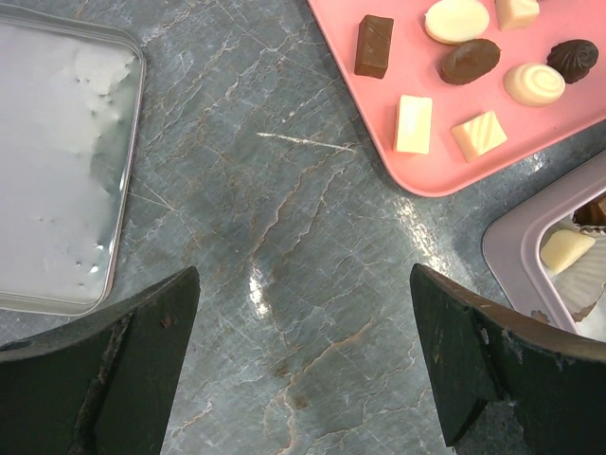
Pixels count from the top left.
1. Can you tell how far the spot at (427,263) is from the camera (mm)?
about 256 mm
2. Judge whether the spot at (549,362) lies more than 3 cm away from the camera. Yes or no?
yes
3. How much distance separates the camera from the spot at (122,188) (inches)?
about 9.6 in
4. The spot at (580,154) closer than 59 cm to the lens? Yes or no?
yes
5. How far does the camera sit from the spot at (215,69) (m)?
about 0.247 m
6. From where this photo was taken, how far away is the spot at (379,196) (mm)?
about 254 mm
